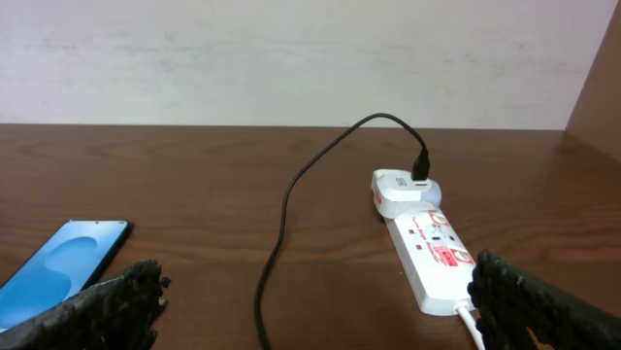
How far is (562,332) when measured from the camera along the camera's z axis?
0.062 meters

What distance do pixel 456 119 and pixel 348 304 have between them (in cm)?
47.3

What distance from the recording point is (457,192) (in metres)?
0.434

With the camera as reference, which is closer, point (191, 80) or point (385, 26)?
point (385, 26)

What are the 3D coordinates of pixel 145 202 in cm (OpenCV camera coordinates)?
(-20.8, 3.7, 40.1)

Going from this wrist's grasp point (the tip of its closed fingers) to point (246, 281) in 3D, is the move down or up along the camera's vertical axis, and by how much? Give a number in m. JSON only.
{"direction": "down", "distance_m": 0.067}

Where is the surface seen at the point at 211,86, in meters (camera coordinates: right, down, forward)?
(-0.174, -0.158, 0.566)

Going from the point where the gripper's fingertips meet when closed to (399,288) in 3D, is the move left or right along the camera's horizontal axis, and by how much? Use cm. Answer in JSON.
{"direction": "right", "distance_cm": 8.7}

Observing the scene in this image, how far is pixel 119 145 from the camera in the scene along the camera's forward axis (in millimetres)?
534

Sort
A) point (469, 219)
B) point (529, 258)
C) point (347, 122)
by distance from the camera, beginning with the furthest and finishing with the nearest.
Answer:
point (347, 122) → point (469, 219) → point (529, 258)

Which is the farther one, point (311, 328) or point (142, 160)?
point (142, 160)

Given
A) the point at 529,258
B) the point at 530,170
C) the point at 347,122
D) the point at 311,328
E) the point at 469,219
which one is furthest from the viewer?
the point at 347,122

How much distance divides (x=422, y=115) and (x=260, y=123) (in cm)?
31.2

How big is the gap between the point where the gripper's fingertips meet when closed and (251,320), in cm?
19.7

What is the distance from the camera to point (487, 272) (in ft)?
0.281

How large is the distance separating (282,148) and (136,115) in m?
0.292

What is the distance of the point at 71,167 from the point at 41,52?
22.7cm

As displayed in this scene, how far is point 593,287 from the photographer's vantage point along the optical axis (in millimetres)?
299

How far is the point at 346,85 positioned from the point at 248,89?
17.8 centimetres

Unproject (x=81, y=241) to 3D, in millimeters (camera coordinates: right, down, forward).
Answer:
(-236, 71, 326)

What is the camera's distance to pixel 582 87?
585mm

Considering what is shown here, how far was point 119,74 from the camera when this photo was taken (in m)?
0.550

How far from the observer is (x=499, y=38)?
53.6 cm

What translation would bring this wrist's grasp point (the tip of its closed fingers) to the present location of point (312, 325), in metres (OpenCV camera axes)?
(0.005, 0.091, 0.167)

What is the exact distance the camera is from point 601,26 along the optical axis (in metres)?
0.532

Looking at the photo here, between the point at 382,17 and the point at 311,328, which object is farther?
the point at 382,17

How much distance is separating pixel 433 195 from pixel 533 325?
0.295 metres
